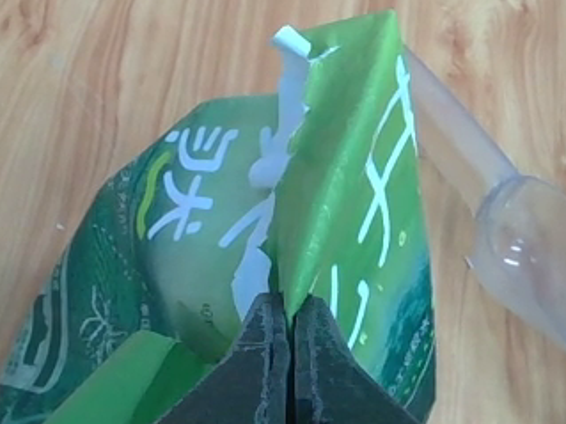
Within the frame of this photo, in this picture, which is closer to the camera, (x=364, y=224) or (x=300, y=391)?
(x=300, y=391)

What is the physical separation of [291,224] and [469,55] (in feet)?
1.075

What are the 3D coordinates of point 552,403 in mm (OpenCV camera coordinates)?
(131, 93, 369)

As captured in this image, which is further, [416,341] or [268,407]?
[416,341]

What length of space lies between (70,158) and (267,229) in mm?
214

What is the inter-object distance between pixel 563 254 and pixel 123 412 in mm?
311

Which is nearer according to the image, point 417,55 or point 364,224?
point 364,224

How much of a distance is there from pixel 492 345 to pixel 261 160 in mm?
247

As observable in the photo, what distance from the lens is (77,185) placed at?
33.9cm

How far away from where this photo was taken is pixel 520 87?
443 millimetres

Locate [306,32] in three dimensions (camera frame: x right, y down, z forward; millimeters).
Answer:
(5, -38, 161)

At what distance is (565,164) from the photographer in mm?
433

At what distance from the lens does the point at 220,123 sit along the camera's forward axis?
17.6 centimetres

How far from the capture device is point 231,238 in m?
0.159

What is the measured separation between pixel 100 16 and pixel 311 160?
0.260 meters

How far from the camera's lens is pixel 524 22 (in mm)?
465

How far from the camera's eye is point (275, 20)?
40.8 cm

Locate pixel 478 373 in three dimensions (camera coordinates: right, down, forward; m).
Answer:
(0.093, 0.077, 0.363)

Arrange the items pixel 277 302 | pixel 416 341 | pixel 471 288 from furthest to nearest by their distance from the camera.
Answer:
pixel 471 288, pixel 416 341, pixel 277 302

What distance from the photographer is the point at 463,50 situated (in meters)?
0.441

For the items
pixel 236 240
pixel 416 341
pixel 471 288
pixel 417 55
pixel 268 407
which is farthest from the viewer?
pixel 417 55

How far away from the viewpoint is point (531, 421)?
1.185 ft

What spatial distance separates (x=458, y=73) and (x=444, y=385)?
7.03 inches
